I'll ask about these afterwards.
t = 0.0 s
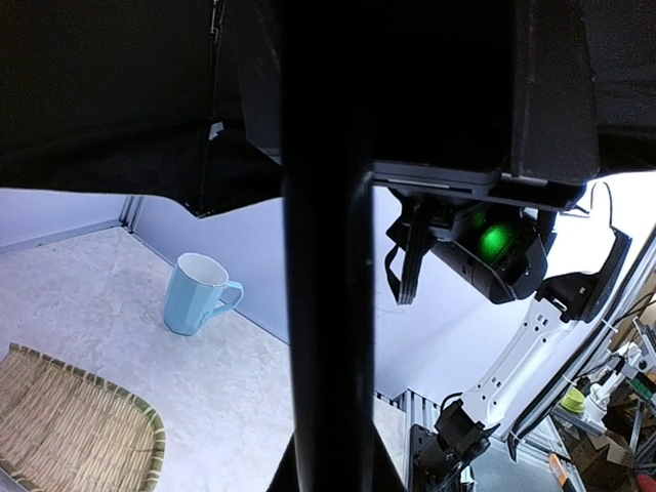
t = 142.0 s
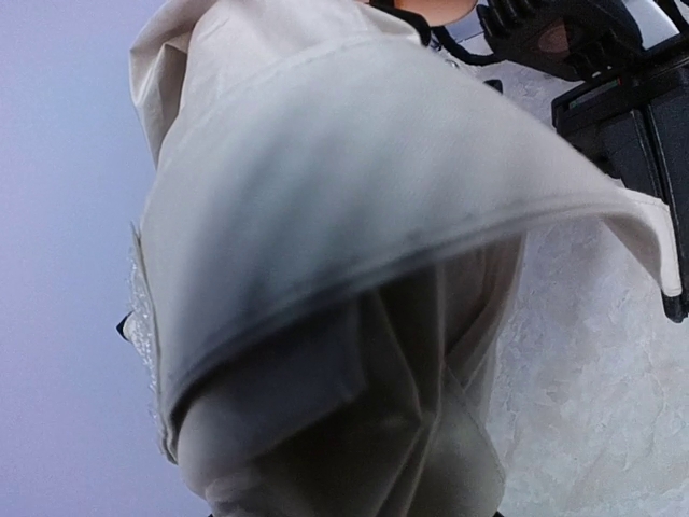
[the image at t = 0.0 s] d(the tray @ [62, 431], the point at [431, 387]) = 682 millimeters.
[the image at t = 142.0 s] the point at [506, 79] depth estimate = 477 millimeters.
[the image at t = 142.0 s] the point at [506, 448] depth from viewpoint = 305 millimeters.
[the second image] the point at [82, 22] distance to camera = 372 millimeters.
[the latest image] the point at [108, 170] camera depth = 426 millimeters.
